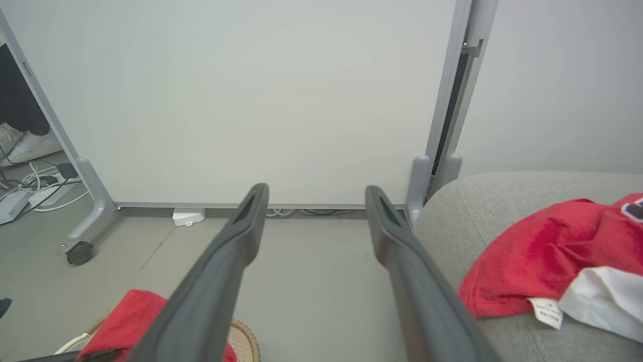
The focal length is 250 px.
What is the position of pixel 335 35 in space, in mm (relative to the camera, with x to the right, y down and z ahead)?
(33, -286, 485)

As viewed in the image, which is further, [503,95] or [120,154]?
[120,154]

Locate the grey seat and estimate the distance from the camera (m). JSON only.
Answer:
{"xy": [476, 201], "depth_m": 0.318}

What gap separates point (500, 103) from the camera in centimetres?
54.1

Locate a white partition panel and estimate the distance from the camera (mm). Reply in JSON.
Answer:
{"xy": [251, 100], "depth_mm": 569}

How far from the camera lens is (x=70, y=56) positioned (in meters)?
0.530

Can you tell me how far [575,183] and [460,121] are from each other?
294 millimetres

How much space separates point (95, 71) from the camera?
0.547 meters

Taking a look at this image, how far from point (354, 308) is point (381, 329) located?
0.069 m

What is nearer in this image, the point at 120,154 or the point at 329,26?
the point at 329,26

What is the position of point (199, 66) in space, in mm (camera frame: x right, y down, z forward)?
(-261, -247, 531)

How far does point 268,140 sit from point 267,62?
7.26 inches

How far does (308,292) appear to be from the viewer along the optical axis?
23.03 inches

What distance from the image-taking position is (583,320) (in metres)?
0.169

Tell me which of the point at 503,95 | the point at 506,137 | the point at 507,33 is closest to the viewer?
the point at 507,33

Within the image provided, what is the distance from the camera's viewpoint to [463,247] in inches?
11.17

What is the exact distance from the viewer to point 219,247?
0.073 meters

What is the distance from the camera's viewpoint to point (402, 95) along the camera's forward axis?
1.780ft

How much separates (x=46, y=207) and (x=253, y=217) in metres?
1.299
